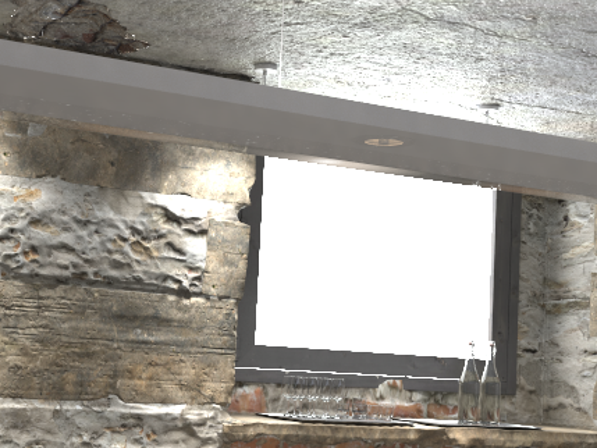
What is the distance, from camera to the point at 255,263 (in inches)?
170

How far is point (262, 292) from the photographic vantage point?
4.37 meters

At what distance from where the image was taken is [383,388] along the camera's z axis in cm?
459

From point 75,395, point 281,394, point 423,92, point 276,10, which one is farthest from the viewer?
point 281,394

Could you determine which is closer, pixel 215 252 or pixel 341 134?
pixel 341 134

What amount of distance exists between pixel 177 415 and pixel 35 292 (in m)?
0.58

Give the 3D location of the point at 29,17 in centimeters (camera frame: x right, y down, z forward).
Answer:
(-74, -57, 337)

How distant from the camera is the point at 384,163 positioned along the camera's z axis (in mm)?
2287

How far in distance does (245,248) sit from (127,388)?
1.92ft

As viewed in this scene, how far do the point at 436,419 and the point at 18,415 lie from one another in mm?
1758

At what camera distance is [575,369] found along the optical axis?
489cm

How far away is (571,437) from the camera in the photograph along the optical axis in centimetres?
454

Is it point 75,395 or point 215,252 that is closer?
point 75,395

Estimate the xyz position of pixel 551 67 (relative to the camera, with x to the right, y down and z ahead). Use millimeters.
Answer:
(726, -453, 3673)

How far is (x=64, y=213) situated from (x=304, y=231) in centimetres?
117

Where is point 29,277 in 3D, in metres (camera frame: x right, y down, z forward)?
(-0.77, 0.15, 3.49)

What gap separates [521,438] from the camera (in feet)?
14.5

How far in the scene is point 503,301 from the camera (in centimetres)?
492

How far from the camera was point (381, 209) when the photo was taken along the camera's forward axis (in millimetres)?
4678

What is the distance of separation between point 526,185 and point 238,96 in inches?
26.0

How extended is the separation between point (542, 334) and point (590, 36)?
6.40ft

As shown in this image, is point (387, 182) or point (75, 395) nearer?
point (75, 395)

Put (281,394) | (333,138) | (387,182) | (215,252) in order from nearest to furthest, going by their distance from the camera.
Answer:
(333,138) → (215,252) → (281,394) → (387,182)
